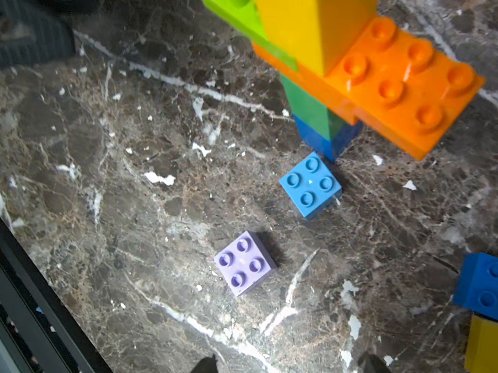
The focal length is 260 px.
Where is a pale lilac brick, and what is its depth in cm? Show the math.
Position in the image: (246, 264)
Edge pixels: (224, 278), (264, 248)
Size in pixels = √((264 − 224)² + (278 − 248)²) = 50 px
True size ≈ 3.5 cm
Depth = focal length × true size ÷ size in pixels = 260 × 3.5 ÷ 50 = 18.2 cm
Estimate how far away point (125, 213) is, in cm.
23.3
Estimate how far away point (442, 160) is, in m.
0.183
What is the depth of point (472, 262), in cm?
15.9
